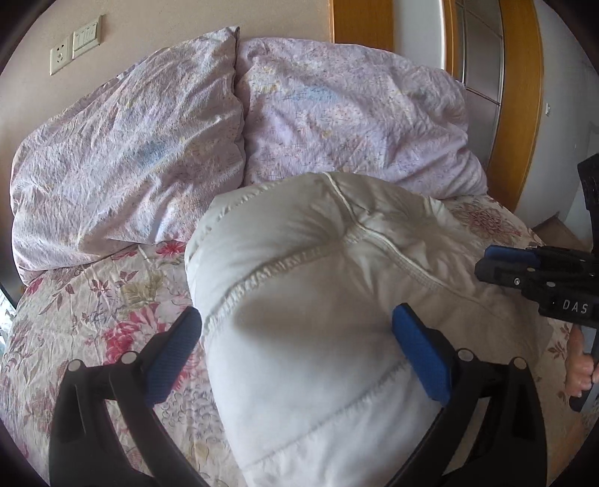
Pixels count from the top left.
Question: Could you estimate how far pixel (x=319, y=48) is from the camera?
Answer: 29.3 cm.

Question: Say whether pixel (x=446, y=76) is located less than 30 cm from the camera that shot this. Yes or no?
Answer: No.

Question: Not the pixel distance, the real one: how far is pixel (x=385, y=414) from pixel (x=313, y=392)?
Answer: 3.3 cm.

